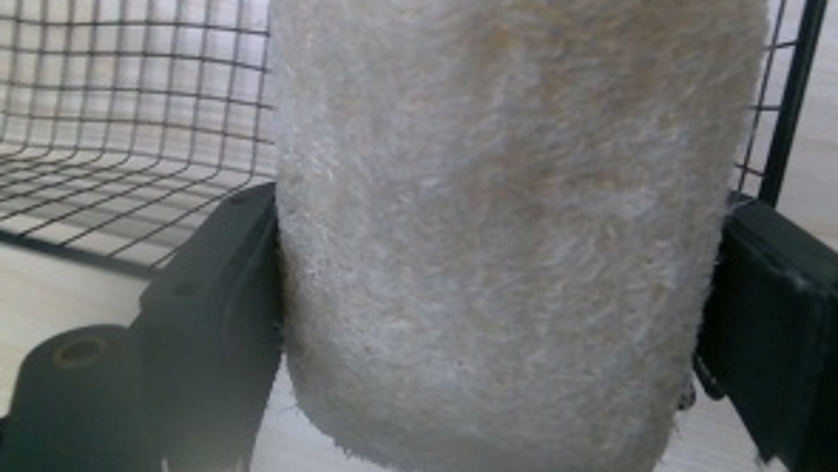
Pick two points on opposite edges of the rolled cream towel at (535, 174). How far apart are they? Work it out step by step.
Actual span ~ 5.3 cm
Edge pixels: (276, 174), (728, 174)
Span in pixels = 728 - 276 = 452 px
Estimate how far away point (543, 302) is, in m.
0.070
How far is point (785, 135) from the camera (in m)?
0.118
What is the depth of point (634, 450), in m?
0.079
